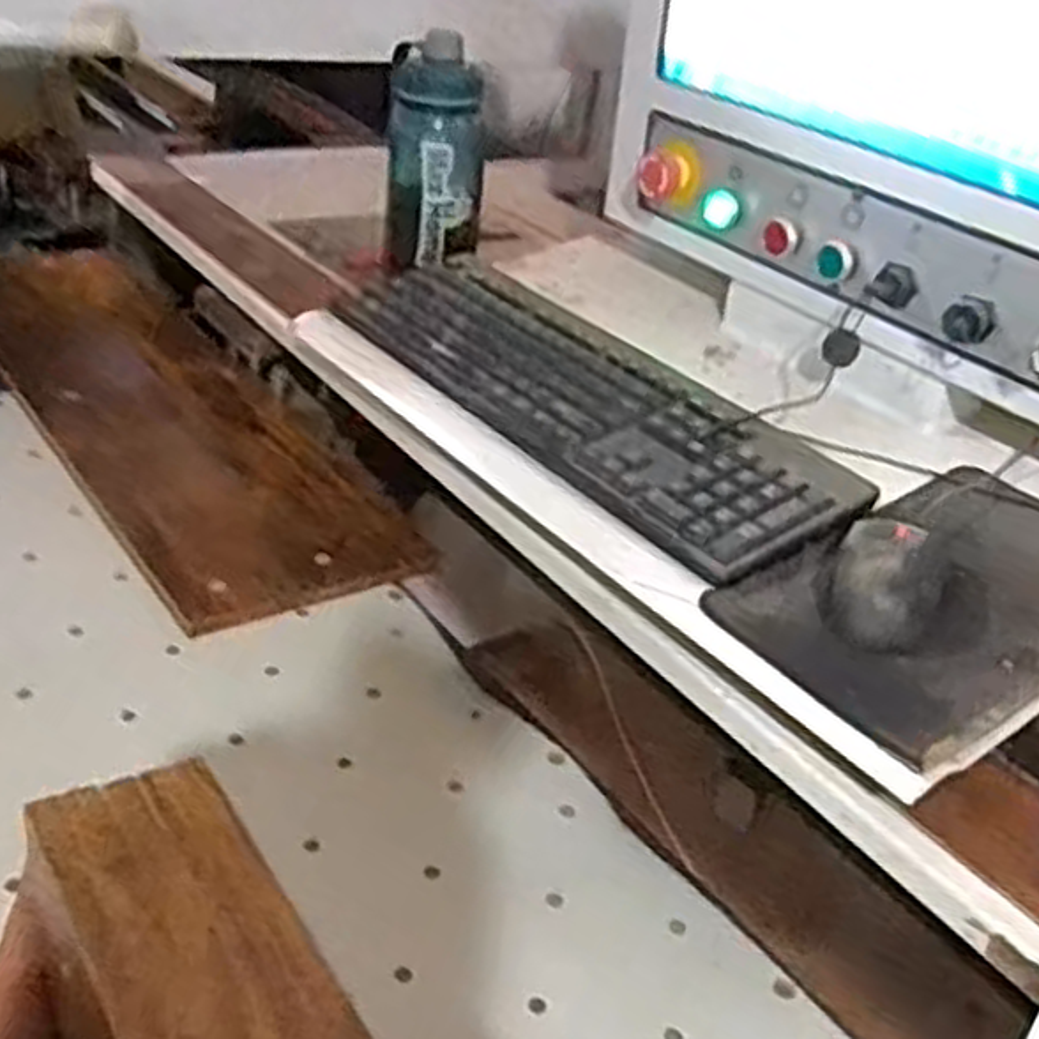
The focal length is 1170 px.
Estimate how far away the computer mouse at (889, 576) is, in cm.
63.7
